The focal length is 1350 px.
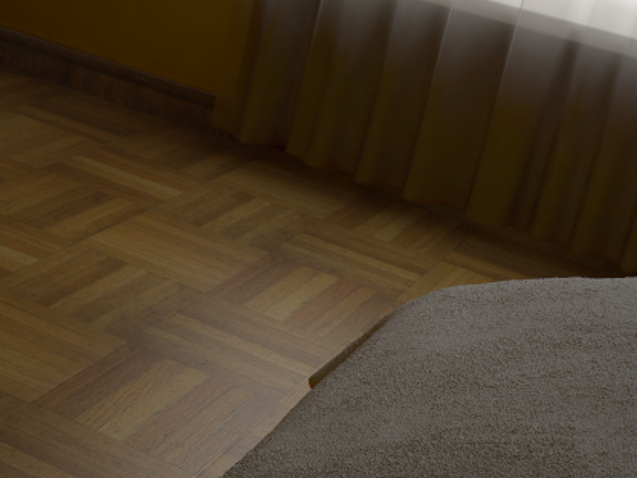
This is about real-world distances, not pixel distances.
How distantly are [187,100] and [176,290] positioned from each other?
3.15ft

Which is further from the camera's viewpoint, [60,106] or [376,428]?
[60,106]

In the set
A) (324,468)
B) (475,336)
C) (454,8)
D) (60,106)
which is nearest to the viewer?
(324,468)

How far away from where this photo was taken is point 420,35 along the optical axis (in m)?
2.80

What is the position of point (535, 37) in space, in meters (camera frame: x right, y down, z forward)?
(0.43, -0.40, 2.68)

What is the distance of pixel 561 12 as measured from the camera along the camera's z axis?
2657 millimetres

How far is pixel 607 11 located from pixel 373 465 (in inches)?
70.4

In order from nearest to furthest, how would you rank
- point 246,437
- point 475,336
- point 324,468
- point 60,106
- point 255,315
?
1. point 324,468
2. point 475,336
3. point 246,437
4. point 255,315
5. point 60,106

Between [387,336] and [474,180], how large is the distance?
1.48 m

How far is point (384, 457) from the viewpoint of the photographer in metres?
1.05

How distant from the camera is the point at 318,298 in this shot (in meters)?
2.37

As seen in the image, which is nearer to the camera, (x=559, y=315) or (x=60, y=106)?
(x=559, y=315)

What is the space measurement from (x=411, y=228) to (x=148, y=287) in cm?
74

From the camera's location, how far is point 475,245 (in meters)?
2.81

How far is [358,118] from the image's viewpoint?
115 inches

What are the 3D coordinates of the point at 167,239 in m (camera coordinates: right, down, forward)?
(-0.28, 0.00, 2.48)

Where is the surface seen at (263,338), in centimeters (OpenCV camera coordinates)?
(-9, 16, 217)

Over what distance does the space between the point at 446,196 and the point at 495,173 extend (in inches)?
5.6

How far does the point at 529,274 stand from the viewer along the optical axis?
2.71 metres

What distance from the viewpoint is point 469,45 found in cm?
276

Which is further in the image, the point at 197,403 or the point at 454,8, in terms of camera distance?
the point at 454,8

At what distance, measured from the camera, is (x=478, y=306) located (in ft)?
4.65

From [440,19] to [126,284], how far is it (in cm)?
95
